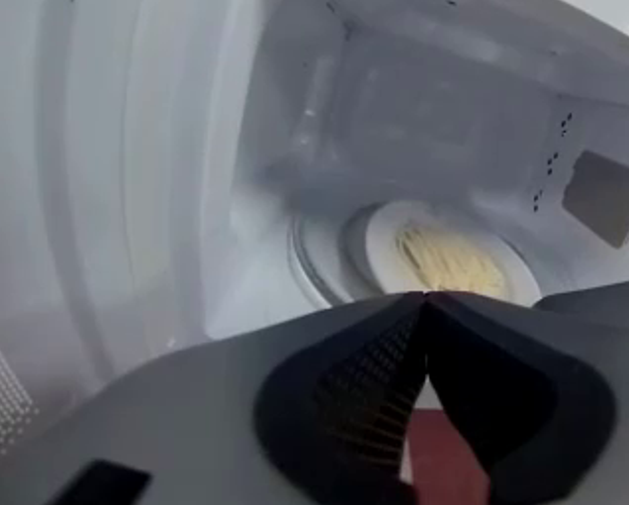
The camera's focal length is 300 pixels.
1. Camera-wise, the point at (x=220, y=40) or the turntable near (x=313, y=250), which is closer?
The point at (x=220, y=40).
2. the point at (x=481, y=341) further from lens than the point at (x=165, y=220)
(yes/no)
No.
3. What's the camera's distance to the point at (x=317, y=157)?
Approximately 313 mm.
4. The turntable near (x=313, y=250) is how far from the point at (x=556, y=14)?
Approximately 178 mm.
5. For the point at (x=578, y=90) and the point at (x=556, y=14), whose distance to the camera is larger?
The point at (x=578, y=90).
